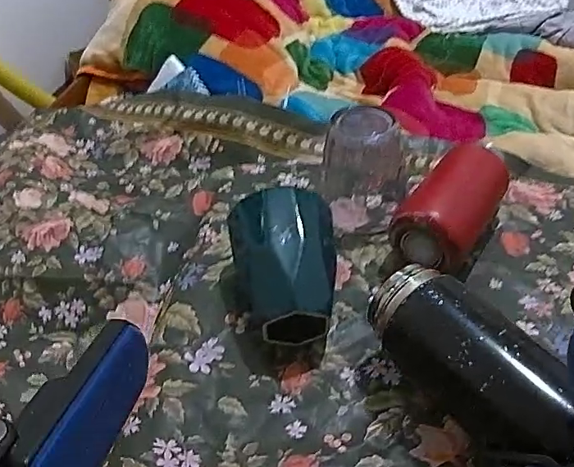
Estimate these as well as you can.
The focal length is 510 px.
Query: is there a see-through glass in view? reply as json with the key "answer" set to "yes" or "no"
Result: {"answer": "yes"}
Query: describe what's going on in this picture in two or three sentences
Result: a teal cup, a clear glass, a red cylinder and an open black bottle sit on a dark floral cloth. a brightly coloured patchwork-style blanket is bunched up behind them. part of a blue and black gripper shows at the lower left.
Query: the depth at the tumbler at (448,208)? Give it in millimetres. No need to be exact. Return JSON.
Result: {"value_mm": 333}
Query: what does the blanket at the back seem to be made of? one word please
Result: fabric
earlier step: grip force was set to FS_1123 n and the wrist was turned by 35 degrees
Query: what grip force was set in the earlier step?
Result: the grip force was set to FS_1123 n.
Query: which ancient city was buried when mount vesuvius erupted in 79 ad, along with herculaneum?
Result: pompeii
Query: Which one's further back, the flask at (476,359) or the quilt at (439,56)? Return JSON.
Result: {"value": "quilt"}
